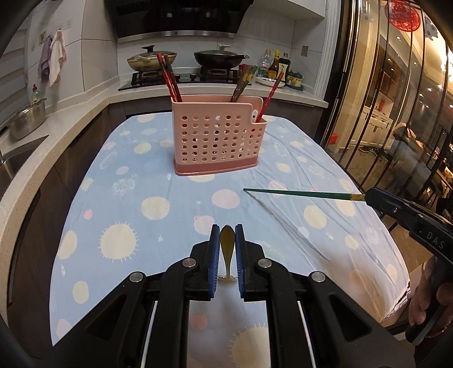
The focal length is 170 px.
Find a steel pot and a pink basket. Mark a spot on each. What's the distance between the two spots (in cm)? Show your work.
Steel pot: pixel (214, 59), depth ≈ 83.0 cm
Pink basket: pixel (216, 136), depth ≈ 30.1 cm
Difference in the image plane ≈ 64.5 cm
Depth difference = 83.0 − 30.1 = 52.9 cm
Total distance = √(difference in the image plane² + depth difference²) = √(64.5² + 52.9²) = 83.4 cm
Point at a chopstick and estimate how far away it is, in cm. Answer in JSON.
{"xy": [280, 76], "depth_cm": 32.3}
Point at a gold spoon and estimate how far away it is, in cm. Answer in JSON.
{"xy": [227, 234], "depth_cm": 12.4}
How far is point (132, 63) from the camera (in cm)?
71.4
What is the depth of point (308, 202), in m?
0.319
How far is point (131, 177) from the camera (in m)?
0.313
